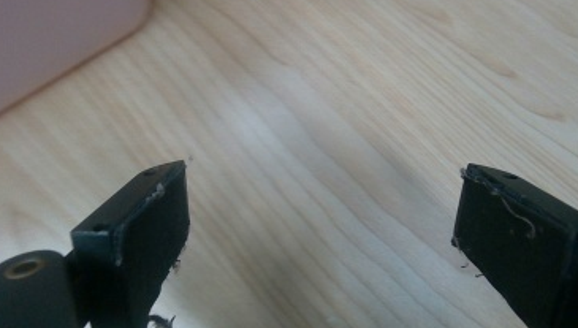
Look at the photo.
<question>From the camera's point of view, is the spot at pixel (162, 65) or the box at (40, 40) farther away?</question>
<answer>The spot at pixel (162, 65)</answer>
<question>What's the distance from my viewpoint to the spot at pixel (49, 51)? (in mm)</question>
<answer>143 mm</answer>
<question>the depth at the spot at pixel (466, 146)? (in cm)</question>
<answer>17 cm</answer>
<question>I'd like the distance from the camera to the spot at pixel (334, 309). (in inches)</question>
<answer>5 in</answer>
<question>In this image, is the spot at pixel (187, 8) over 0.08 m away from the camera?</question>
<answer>Yep</answer>
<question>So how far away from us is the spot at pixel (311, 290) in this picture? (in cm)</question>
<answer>14 cm</answer>
